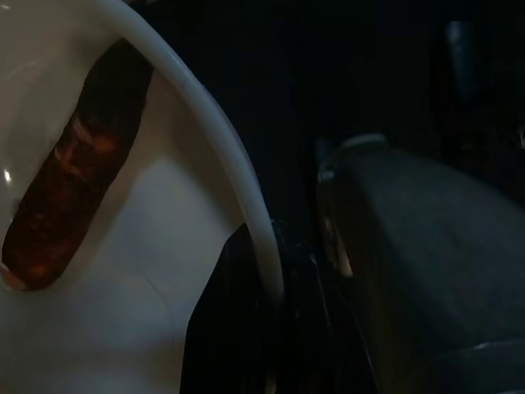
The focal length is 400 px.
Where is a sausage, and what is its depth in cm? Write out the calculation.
Position in the image: (63, 197)
Endpoints: (49, 153), (108, 185)
Span in the image = √((108 - 49)² + (185 - 153)²) = 67 px
True span ≈ 2.1 cm
Depth = focal length · true span / span in the image = 400 · 2.1 / 67 = 12.5 cm
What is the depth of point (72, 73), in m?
0.12
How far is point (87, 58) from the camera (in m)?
0.11
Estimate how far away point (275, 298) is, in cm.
7.5
